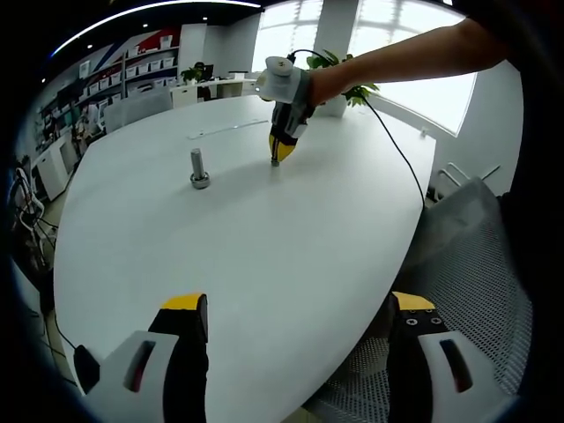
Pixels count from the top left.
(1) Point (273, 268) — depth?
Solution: 0.207 meters from the camera.
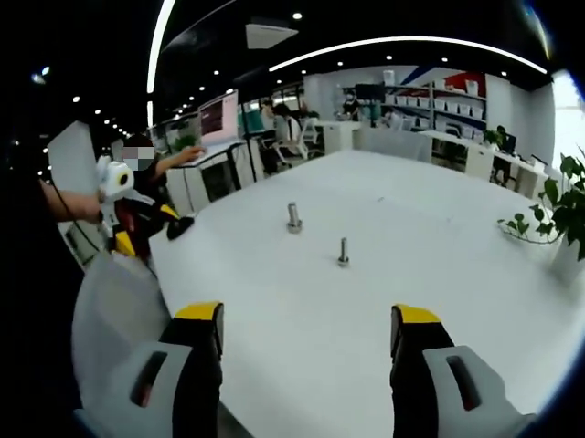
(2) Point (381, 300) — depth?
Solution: 0.261 meters from the camera.
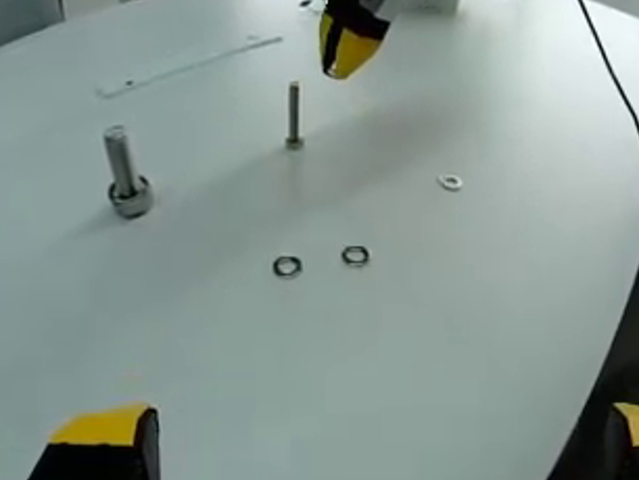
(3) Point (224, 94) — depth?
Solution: 0.478 meters from the camera.
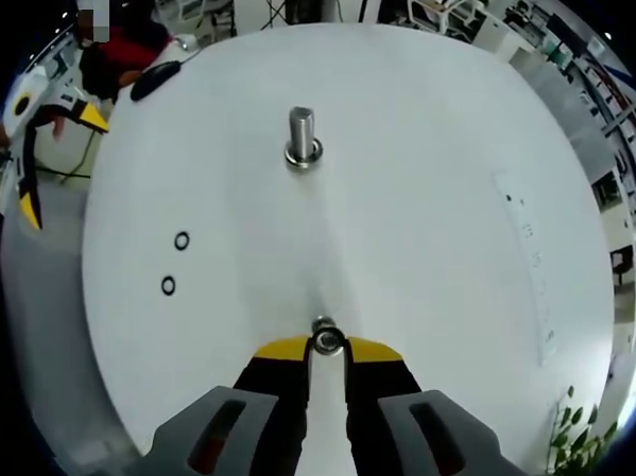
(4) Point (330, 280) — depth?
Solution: 0.188 meters from the camera.
